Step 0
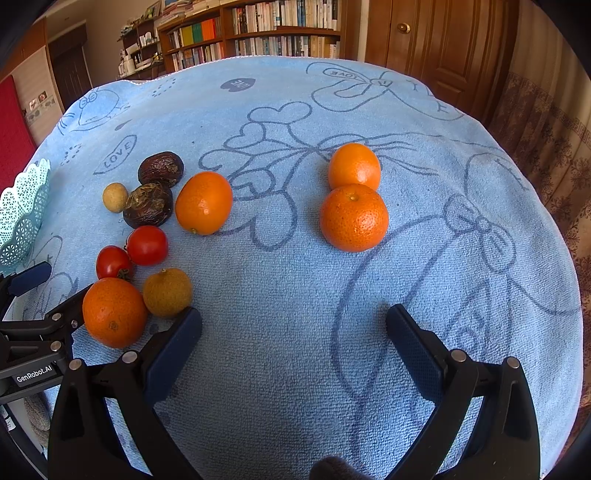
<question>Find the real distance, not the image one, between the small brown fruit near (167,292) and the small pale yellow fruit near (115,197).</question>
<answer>0.119 m</answer>
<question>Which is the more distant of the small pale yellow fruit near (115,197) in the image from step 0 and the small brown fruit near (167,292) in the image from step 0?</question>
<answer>the small pale yellow fruit</answer>
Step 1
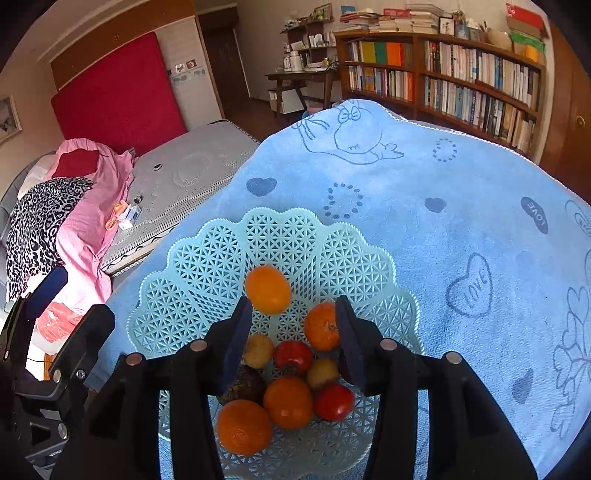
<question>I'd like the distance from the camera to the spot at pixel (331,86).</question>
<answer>1.630 m</answer>
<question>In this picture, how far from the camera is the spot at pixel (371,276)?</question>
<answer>0.176 m</answer>
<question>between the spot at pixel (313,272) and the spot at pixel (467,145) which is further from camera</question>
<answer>the spot at pixel (467,145)</answer>
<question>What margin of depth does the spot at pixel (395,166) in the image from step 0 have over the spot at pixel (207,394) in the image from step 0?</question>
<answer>0.092 m</answer>
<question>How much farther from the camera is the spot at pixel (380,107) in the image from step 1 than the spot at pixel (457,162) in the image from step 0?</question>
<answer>0.198 m</answer>
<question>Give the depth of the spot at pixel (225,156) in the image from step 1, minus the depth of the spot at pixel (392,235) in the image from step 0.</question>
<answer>1.191 m</answer>
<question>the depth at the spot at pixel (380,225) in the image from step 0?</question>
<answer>0.112 m</answer>
